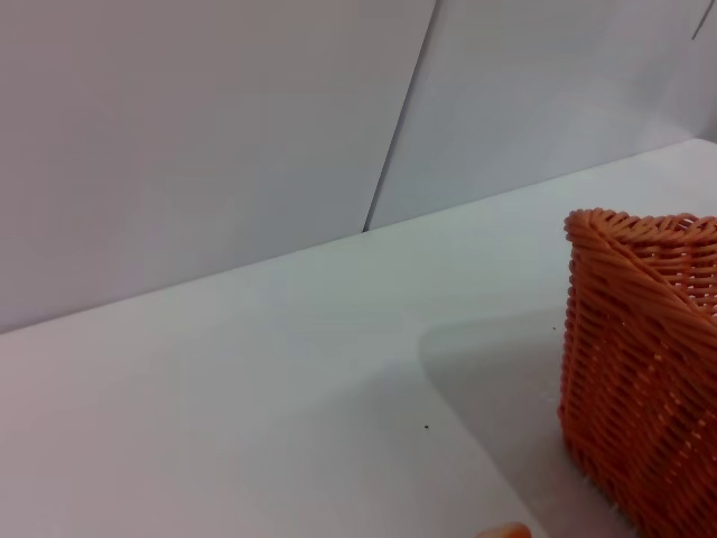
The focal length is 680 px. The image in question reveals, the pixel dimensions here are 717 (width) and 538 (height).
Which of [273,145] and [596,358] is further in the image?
[273,145]

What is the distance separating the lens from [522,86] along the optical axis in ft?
1.457

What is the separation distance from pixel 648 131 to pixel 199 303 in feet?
1.736

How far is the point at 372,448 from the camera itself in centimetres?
26.9

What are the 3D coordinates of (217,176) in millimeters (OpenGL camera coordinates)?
(-59, 42, -301)

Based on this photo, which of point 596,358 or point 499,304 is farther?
point 499,304

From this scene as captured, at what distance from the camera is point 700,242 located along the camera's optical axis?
31.4cm

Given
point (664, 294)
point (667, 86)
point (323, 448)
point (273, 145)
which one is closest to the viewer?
point (664, 294)

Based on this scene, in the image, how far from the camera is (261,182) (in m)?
0.323

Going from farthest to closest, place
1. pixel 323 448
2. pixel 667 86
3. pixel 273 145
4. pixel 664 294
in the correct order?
1. pixel 667 86
2. pixel 273 145
3. pixel 323 448
4. pixel 664 294

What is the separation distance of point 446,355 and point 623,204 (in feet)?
1.024

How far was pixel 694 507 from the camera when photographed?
0.762 ft

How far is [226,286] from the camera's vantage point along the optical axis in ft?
1.090

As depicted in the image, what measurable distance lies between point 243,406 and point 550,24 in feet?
1.004

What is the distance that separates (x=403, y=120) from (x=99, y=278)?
0.181 m

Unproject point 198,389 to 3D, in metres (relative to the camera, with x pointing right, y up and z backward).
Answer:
(-0.060, -0.047, -0.272)

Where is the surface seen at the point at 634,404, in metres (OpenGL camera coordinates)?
(0.101, -0.047, -0.246)

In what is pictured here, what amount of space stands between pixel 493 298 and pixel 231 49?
204mm

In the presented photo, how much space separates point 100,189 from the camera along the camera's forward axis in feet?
0.861

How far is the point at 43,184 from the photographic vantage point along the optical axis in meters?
0.244

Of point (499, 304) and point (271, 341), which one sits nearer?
point (271, 341)

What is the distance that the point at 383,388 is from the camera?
30.0 centimetres

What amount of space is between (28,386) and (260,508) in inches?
3.82
